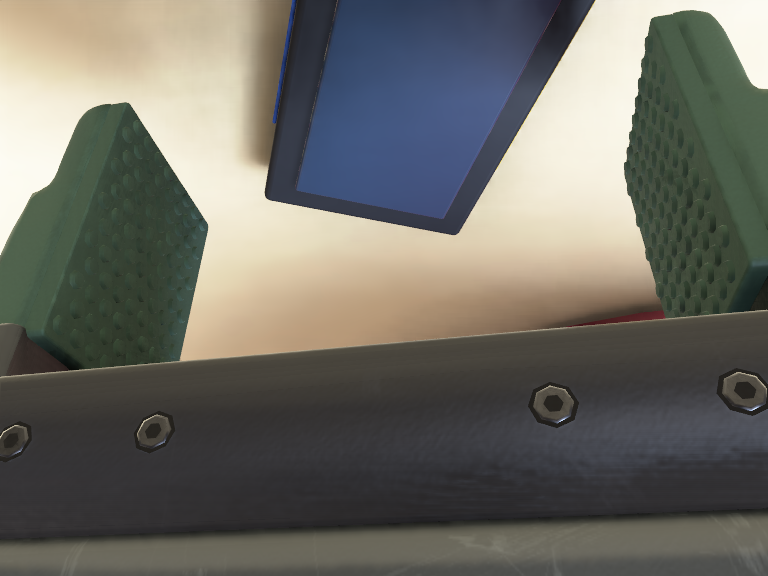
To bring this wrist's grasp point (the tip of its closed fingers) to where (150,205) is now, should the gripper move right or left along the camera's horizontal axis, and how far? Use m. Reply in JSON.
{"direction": "left", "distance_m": 0.047}

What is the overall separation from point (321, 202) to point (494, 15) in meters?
0.073

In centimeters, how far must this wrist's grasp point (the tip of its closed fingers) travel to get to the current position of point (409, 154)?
3.5

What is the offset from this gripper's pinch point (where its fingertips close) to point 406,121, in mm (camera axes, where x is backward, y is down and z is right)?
(-26, -10, 4)

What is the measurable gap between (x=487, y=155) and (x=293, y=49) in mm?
57

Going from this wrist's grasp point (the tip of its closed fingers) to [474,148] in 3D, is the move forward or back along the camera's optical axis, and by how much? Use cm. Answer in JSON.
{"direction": "forward", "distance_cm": 3.2}

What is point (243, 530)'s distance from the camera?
6.2 cm

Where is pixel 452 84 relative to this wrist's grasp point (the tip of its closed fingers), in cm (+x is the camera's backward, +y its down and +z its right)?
(-1.6, -1.6, 1.4)

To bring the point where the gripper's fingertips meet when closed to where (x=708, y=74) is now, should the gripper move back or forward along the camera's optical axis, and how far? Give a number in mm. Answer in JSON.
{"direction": "back", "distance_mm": 34}

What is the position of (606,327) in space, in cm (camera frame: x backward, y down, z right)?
(-6.6, 0.4, 2.4)

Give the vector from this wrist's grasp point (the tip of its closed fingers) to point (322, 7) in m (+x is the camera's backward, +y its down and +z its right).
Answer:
(-0.003, -0.028, -0.014)

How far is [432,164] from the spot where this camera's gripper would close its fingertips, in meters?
0.039

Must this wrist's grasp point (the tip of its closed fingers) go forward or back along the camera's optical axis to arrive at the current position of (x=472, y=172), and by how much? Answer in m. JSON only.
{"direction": "forward", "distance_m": 0.042}

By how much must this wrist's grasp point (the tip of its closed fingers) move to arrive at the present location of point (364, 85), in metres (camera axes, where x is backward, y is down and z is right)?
(-0.017, -0.016, -0.006)

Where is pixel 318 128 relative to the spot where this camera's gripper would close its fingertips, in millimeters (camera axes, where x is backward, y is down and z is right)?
(-28, -9, -18)

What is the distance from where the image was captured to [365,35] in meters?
0.134

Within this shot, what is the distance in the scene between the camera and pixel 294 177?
17.2 centimetres

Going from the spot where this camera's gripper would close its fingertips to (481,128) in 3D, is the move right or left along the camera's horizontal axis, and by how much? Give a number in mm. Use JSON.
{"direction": "right", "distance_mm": 23}

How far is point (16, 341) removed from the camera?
0.294 feet
